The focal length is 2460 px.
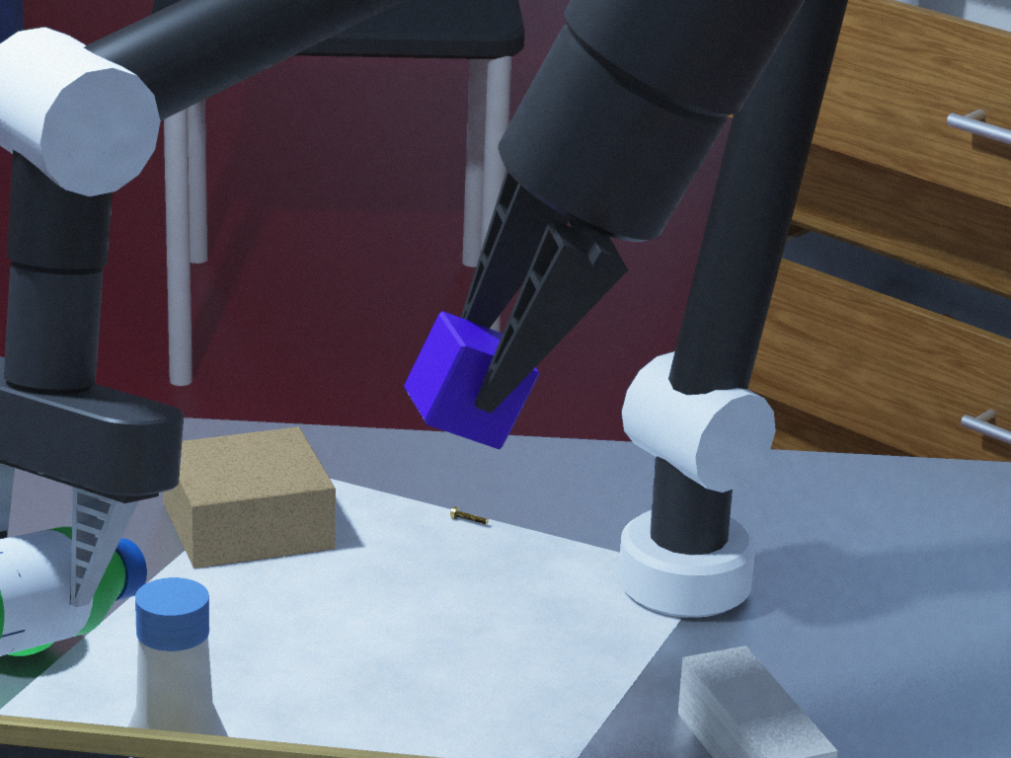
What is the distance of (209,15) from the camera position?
1145 millimetres

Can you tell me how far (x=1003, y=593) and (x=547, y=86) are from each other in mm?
731

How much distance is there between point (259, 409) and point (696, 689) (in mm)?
1719

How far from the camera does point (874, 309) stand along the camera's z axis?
2.25 metres

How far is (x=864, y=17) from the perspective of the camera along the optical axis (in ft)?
6.73

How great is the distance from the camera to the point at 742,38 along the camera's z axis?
832 mm

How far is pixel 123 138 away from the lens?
3.690 feet

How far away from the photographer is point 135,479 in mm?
1119

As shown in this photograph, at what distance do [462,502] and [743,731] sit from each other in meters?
0.34

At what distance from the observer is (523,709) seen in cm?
135.5

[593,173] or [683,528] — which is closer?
[593,173]

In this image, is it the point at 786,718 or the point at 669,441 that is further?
the point at 669,441

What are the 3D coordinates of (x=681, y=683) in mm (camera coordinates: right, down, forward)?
(96, 167, 1348)

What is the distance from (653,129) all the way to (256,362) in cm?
229.9

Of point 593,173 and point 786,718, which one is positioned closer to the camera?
point 593,173

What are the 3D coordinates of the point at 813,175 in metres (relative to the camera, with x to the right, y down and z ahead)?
(0.292, -0.194, 2.339)

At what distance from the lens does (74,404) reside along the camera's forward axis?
3.722 ft
